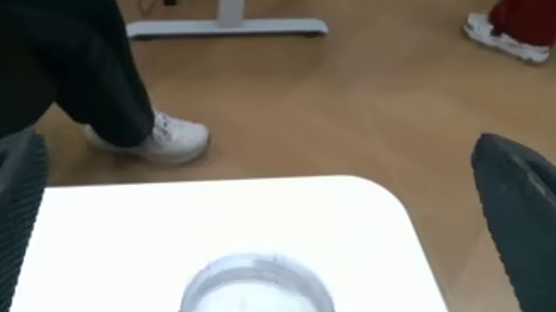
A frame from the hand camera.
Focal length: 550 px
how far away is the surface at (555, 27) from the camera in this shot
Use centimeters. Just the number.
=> 164.2
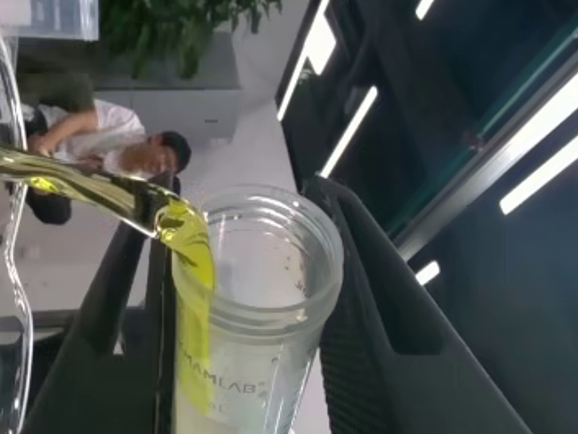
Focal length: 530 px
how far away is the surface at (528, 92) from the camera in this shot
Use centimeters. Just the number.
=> 325.3
